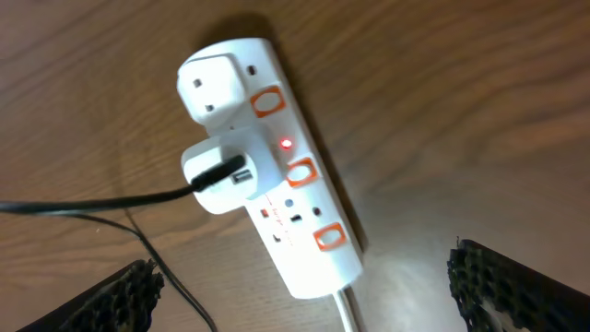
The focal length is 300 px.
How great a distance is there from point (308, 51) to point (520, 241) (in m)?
0.203

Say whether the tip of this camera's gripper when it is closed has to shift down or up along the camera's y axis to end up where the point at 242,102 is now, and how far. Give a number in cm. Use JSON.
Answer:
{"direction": "up", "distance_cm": 7.7}

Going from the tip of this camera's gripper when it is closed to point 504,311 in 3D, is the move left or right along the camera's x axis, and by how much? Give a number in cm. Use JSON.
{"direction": "right", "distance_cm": 5.2}

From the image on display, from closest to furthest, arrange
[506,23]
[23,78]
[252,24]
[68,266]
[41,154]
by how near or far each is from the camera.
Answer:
1. [506,23]
2. [252,24]
3. [23,78]
4. [41,154]
5. [68,266]

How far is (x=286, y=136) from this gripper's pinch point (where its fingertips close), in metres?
0.126

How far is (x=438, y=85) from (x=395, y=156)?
5.6cm

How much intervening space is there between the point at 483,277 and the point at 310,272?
17.1 centimetres

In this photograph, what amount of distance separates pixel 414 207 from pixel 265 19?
17.6 cm

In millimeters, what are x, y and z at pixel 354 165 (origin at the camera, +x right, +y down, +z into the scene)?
(47, 1, 228)

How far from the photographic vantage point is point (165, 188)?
28.3 cm

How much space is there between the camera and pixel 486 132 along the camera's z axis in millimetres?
198

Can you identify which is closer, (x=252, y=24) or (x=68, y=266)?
(x=252, y=24)

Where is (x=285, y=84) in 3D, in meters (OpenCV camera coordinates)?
(-0.005, -0.056, 0.210)

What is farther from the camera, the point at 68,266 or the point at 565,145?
the point at 68,266

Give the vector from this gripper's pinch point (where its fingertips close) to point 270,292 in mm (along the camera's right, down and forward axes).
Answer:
(-21, 89, 193)

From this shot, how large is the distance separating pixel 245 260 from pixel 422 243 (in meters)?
0.157

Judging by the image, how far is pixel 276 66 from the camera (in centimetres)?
20.6

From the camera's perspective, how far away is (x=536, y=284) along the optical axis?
0.067m

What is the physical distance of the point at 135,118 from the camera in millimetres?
267

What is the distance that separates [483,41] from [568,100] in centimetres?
6.2

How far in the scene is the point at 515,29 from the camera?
17.7cm

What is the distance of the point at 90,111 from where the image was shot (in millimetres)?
278

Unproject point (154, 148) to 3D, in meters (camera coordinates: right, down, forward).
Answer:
(-0.126, -0.014, 0.272)

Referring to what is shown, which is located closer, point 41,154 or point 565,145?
point 565,145

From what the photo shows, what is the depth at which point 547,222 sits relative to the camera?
20.4cm

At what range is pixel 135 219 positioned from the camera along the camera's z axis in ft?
1.002

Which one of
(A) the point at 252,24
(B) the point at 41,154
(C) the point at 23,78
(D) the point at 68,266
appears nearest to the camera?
(A) the point at 252,24
